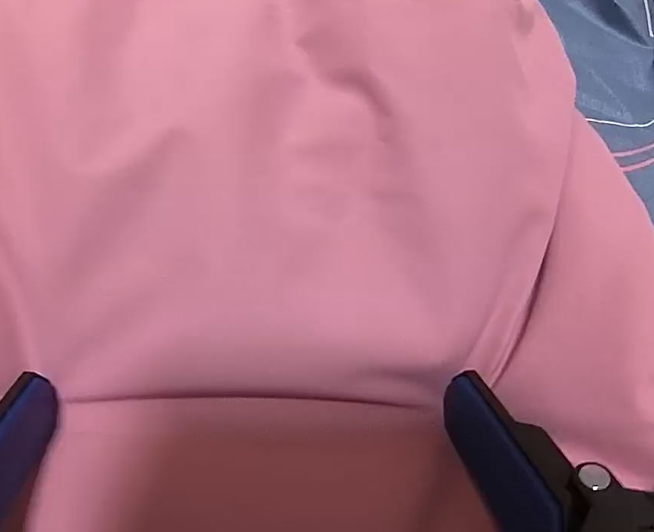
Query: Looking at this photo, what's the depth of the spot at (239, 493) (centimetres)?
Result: approx. 9.4 centimetres
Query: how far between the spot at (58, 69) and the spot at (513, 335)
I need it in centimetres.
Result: approx. 13.8 centimetres
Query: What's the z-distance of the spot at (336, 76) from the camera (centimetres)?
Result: approx. 11.1 centimetres
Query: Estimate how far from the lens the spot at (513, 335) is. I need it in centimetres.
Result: approx. 11.4 centimetres
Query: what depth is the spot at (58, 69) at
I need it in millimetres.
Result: approx. 100 millimetres
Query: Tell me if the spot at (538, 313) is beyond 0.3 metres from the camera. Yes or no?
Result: no
